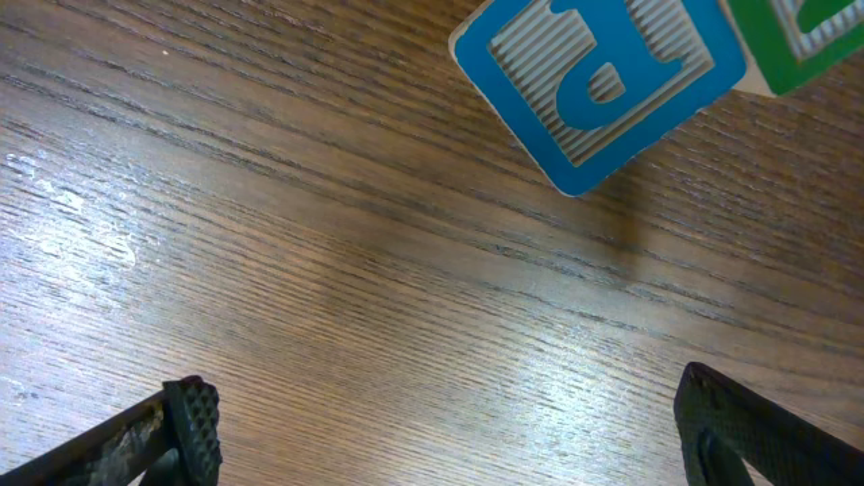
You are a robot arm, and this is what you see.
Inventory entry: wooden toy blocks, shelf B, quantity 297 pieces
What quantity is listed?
297 pieces
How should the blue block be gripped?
By two opposite sides, gently
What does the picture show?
A blue-faced block and part of a green one sit at the top right of a dark wood-grain surface, with two black gripper fingers at the bottom.
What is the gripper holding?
The gripper is not holding anything.
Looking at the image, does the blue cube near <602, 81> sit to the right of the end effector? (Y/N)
Y
